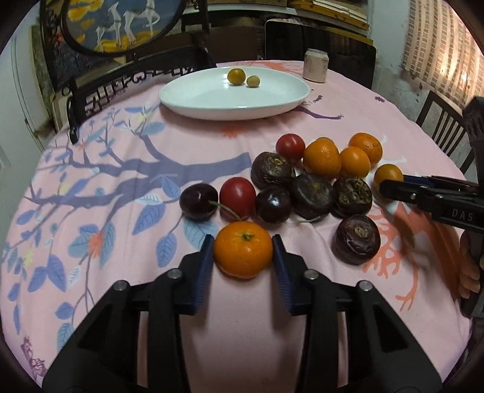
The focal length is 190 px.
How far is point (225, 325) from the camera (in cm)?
9.4
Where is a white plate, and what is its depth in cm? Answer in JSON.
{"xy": [204, 94], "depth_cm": 30.3}
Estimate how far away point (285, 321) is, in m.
0.095
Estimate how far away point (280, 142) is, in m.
0.175
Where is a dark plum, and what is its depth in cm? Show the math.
Position in the image: (199, 199)
Endpoints: (179, 201), (217, 201)
Size in pixels = 217 - 179 = 38 px
True size: about 2.8 cm
Distance = focal length * true size / size in pixels = 190 * 2.8 / 38 = 14.0 cm
